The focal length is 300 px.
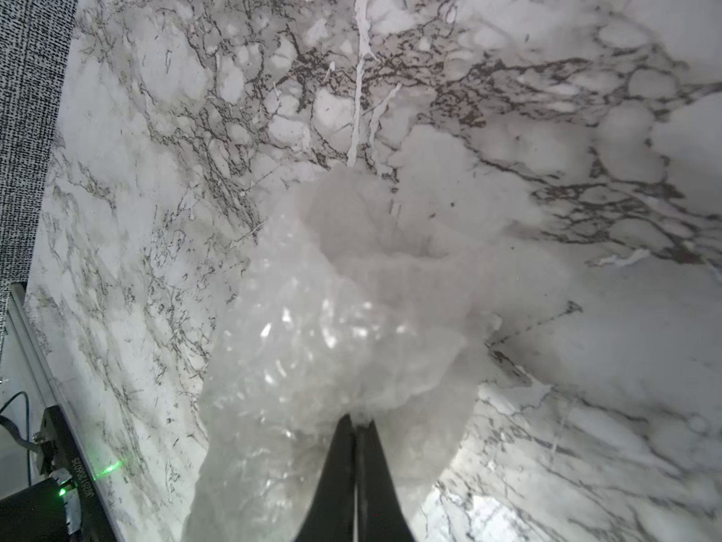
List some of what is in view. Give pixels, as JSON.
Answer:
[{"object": "whitish hollow form", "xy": [384, 234]}]

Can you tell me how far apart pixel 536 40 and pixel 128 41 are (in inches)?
13.06

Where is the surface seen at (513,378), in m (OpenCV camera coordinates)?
(0.058, 0.038, 0.117)

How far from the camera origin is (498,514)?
121mm

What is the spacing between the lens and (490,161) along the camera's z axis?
4.73 inches

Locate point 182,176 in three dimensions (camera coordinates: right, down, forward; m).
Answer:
(-0.133, -0.066, 0.222)

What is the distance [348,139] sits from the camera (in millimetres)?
152

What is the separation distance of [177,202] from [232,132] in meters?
0.07

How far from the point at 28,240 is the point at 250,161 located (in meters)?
0.46

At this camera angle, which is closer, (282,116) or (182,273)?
(282,116)

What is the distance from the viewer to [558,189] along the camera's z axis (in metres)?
0.11

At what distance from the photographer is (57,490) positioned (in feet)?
0.98

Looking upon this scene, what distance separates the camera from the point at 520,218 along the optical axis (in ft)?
0.38

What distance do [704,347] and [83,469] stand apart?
1.564ft

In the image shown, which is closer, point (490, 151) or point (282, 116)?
point (490, 151)

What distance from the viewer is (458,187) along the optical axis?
0.13 metres

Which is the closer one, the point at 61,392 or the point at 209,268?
the point at 209,268

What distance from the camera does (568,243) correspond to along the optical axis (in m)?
0.11
